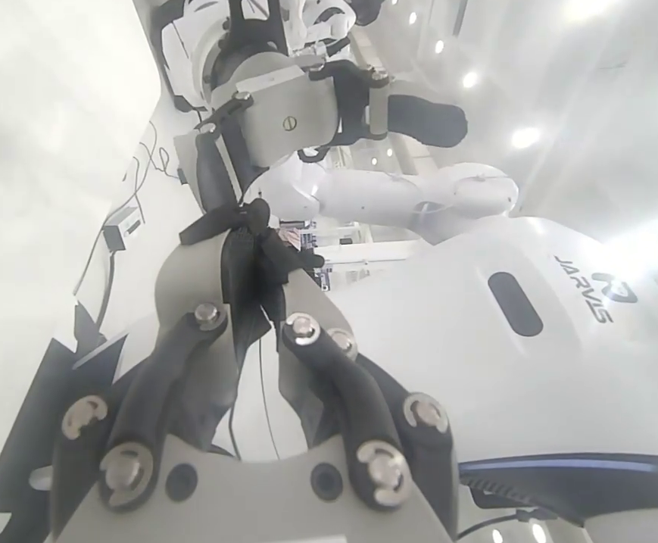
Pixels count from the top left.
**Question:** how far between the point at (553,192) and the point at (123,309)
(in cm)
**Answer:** About 493.1 centimeters.

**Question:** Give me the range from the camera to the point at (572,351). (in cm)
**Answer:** 33.8 centimeters.

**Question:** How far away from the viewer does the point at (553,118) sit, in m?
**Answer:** Roughly 4.301 meters from the viewpoint.

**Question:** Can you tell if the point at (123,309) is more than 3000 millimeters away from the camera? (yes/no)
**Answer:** No.

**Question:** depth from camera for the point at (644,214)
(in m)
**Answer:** It's roughly 3.931 meters from the lens.

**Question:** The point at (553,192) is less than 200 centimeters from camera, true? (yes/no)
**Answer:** No.

